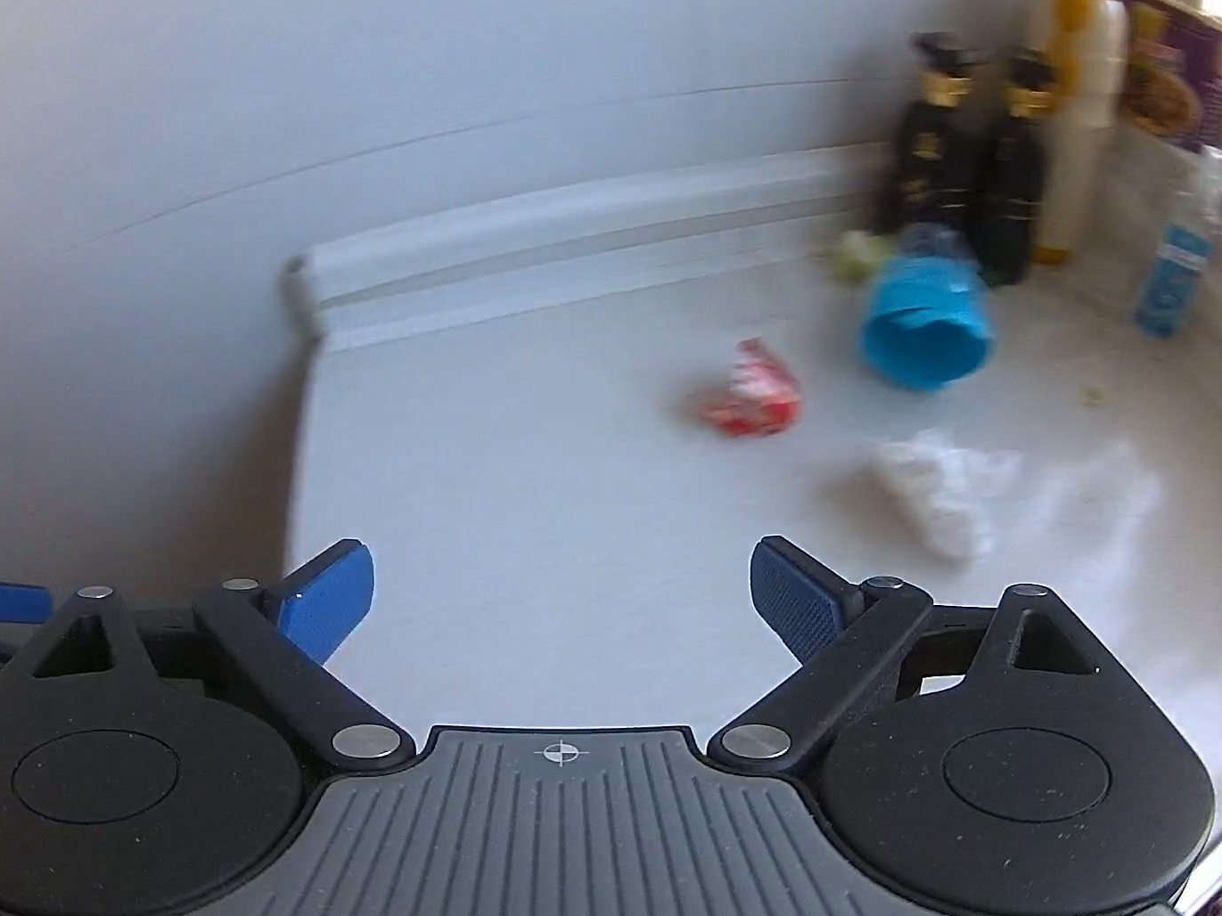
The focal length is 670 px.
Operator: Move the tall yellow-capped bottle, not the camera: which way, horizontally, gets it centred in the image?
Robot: Left.
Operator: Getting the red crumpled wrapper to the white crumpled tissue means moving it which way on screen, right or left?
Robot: Right.
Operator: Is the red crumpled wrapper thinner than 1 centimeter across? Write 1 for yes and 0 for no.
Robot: 0
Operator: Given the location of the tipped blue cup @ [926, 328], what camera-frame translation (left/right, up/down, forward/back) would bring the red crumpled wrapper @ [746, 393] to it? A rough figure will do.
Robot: Right 10 centimeters, up 3 centimeters, forward 0 centimeters.
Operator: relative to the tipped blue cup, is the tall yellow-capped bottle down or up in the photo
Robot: Up.
